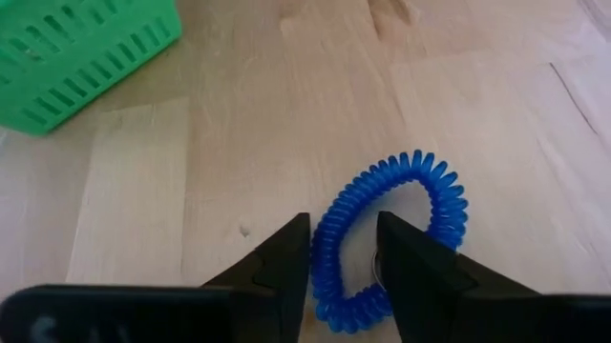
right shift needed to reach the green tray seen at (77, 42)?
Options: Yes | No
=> No
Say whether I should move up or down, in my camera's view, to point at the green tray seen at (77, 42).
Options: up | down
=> up
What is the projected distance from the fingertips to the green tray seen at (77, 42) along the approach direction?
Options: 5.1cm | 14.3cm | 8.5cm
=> 5.1cm
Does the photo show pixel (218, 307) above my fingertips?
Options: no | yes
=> no
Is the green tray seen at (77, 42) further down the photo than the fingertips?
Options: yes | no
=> no
